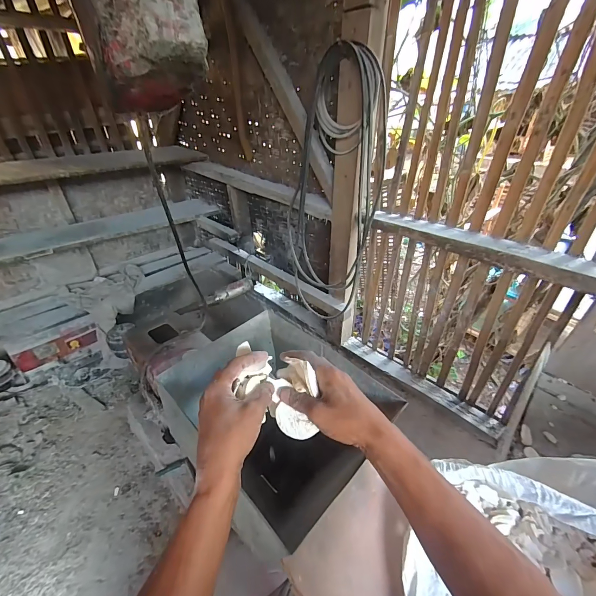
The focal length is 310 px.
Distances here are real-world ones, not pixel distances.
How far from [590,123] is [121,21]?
1.380 meters

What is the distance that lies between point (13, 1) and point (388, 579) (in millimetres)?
2191

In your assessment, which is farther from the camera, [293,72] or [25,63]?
[25,63]

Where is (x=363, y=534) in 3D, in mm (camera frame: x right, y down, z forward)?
(101, 366, 475)

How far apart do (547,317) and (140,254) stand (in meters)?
2.123

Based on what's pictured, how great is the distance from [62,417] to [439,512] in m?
1.991

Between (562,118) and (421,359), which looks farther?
(421,359)

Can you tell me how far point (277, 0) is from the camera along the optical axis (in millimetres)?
1000

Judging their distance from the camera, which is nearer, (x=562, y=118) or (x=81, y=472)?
(x=562, y=118)

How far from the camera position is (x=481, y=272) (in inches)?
36.10

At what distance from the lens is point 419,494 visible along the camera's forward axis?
0.295 meters

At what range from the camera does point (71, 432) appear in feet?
5.213

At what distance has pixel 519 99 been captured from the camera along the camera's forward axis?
2.357ft

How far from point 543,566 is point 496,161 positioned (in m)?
0.846

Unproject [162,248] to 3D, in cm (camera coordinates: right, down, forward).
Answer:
(-91.5, -33.2, 207.0)

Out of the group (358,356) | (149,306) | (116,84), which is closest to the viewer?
(116,84)

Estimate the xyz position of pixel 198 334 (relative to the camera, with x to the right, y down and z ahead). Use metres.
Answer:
(-0.390, 0.144, 1.200)

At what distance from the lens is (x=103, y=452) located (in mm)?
1503

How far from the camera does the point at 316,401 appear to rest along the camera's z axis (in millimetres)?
347

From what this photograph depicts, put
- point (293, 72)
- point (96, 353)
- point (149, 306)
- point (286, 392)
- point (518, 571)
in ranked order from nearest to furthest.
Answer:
point (518, 571) < point (286, 392) < point (293, 72) < point (96, 353) < point (149, 306)

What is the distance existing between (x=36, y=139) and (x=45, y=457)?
1529 millimetres

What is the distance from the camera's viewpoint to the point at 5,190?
4.786ft

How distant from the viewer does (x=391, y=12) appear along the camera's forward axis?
31.87 inches
